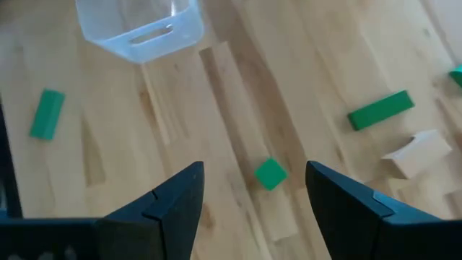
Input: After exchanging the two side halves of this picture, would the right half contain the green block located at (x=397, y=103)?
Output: no
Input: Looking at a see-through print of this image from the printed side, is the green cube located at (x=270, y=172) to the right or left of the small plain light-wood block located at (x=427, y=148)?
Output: left
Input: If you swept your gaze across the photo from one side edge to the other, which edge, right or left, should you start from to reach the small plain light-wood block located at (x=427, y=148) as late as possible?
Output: left
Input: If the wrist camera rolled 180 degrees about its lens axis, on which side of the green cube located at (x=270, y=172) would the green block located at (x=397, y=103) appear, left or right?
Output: left
